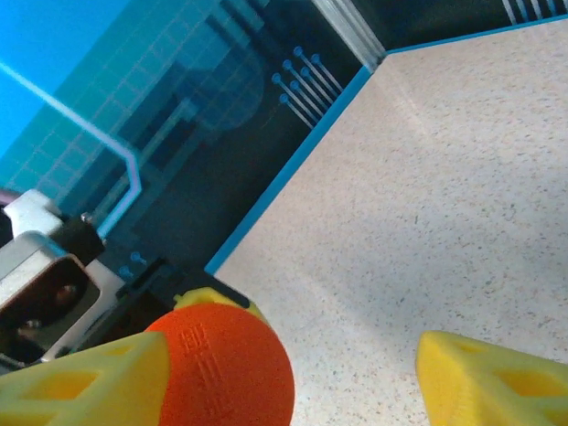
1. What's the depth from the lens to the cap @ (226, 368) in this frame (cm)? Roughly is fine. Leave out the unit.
11
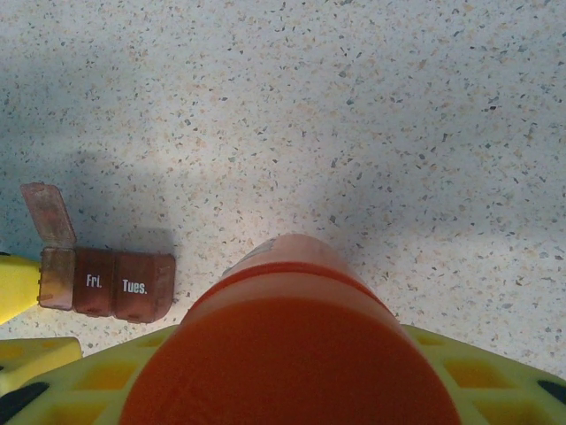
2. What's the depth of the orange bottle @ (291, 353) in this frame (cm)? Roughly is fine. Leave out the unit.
5
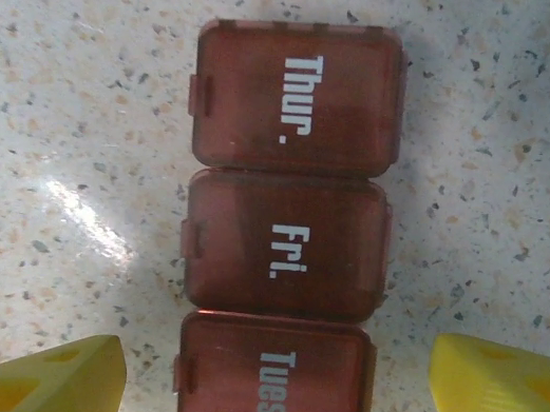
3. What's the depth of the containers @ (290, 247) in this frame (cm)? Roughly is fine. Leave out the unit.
9
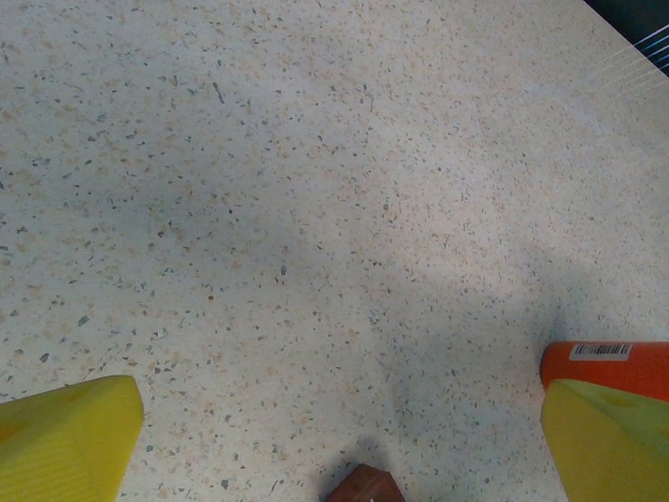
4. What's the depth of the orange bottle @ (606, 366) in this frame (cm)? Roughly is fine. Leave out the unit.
27
